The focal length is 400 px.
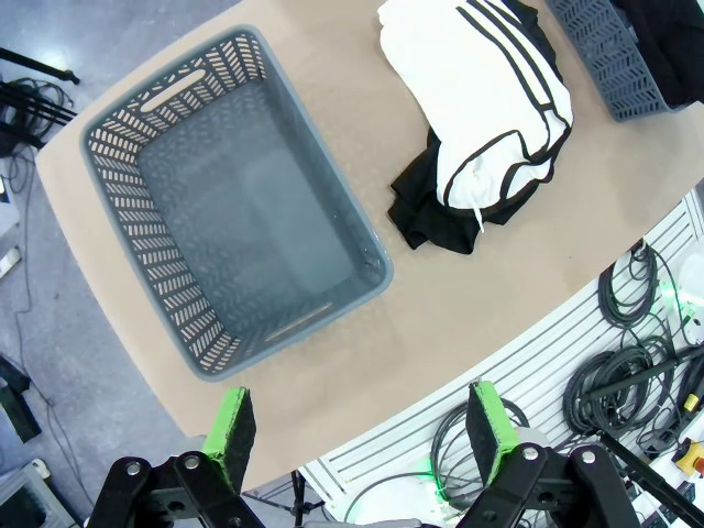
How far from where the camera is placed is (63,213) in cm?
46.2

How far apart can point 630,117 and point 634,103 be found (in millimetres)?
27

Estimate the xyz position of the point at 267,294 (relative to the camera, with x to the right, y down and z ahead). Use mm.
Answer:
(-100, 34, 484)

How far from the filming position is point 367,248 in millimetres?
408

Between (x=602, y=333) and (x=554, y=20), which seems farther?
(x=602, y=333)

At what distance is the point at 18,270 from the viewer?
50.04 inches

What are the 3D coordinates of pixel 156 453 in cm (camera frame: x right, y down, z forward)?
(-78.4, 76.1, 137.1)

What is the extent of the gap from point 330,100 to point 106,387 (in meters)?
1.455

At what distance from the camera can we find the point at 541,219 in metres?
0.500

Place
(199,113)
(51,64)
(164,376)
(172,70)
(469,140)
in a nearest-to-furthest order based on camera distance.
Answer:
(172,70) → (469,140) → (199,113) → (164,376) → (51,64)

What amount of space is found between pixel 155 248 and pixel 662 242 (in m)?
0.925

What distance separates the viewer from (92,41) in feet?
3.991

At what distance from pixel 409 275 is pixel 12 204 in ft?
5.570

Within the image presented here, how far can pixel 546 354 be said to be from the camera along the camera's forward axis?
671 millimetres

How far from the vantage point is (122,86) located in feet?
1.481

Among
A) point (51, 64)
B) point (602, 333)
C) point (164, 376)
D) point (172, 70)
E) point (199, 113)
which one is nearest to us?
point (172, 70)

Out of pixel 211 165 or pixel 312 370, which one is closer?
pixel 211 165

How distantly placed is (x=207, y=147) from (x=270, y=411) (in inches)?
13.88

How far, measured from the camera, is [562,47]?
1.573 feet

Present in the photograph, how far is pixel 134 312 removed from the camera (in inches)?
18.93

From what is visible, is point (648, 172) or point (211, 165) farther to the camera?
point (648, 172)

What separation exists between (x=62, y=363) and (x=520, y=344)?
1.653 m

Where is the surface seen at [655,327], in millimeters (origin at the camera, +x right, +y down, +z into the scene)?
(669, 132, 683)
